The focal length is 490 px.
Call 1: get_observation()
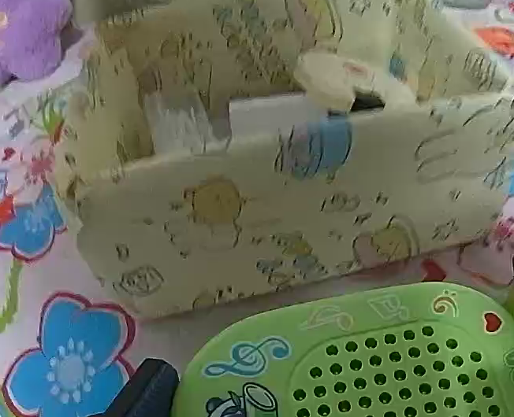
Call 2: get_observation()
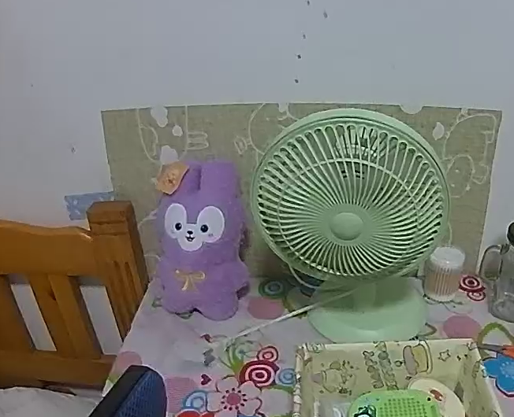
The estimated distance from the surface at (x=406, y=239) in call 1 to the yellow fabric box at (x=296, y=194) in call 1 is 6.8 centimeters.
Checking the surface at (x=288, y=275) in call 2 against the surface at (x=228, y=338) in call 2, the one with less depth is the surface at (x=228, y=338) in call 2.
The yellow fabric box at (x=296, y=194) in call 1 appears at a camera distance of 18.5 centimeters.
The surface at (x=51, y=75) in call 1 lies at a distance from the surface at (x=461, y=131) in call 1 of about 41.8 centimeters.
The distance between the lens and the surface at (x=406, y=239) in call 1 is 22.0 centimeters.
